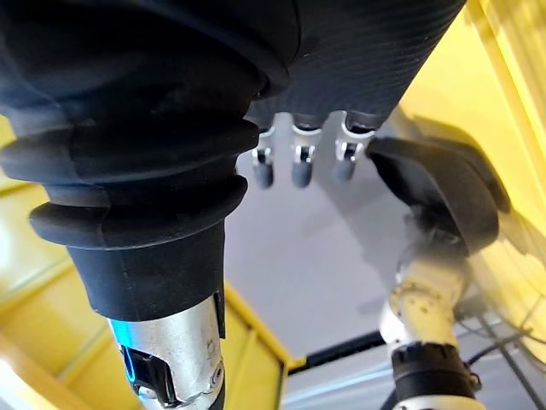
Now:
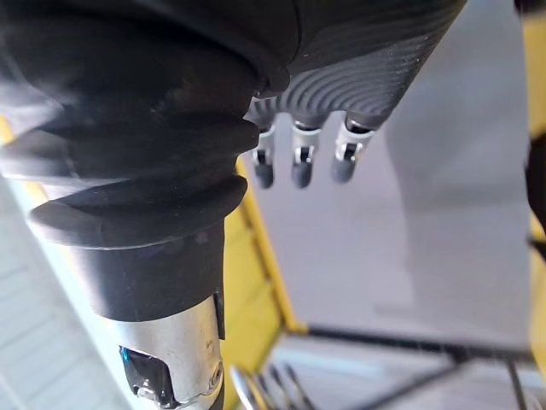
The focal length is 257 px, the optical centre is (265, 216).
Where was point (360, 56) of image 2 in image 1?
on the gripper
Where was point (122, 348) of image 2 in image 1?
on the gripper
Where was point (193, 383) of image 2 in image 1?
moved
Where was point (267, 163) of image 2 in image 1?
on the gripper
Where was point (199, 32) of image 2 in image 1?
on the gripper
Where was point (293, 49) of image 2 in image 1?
on the gripper
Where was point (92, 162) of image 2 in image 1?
on the gripper
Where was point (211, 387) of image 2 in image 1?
on the gripper
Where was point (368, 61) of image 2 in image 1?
on the gripper
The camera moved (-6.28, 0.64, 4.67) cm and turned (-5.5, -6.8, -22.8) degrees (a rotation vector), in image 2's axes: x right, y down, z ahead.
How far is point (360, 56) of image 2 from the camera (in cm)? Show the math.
Same point in image 1: it moves with the camera, so can't triangulate
Estimated depth ≈ 6.9 cm
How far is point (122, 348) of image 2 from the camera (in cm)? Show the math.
Same point in image 1: it moves with the camera, so can't triangulate
Estimated depth ≈ 7.9 cm
